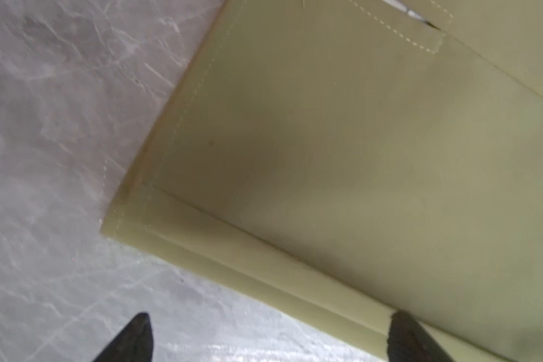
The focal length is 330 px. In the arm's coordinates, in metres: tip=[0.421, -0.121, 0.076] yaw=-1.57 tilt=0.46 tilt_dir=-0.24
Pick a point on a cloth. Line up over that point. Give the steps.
Cloth: pixel (490, 169)
Spot straight below the gripper: (260, 258)
Error right in the image ≈ 0.112 m
Error up in the image ≈ 0.038 m
Image right, in the arm's axes = (cos(yaw), sin(yaw)) = (cos(-1.57), sin(-1.57)) = (0.001, -1.000)
Image up, in the arm's axes = (-sin(yaw), cos(yaw)) = (1.000, 0.001)
Move = error right × image right + error up × image up = 0.112 × (0.001, -1.000) + 0.038 × (1.000, 0.001) = (0.038, -0.112) m
Goal = tip + move = (0.421, -0.121) + (0.038, -0.112) = (0.459, -0.233) m
Length of the move = √(0.038² + (-0.112)²) = 0.118 m
Already lined up (within 0.02 m)? 0.118 ≥ 0.02, so no
